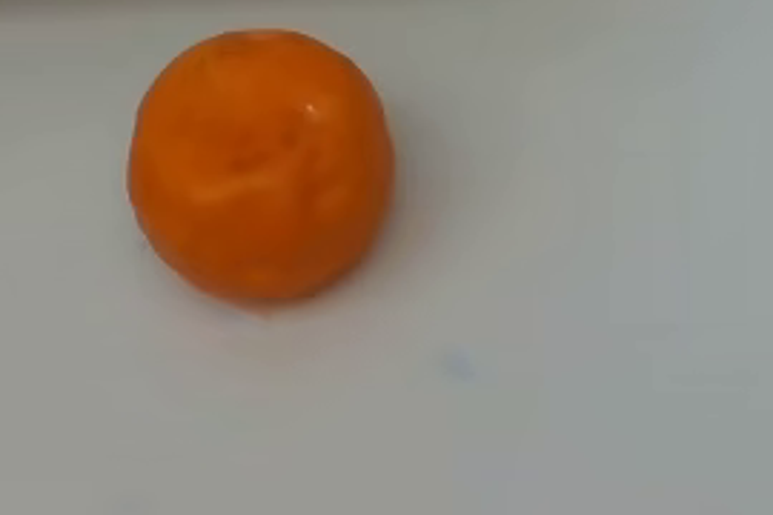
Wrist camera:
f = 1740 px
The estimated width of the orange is 7 cm.
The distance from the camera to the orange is 44 cm.
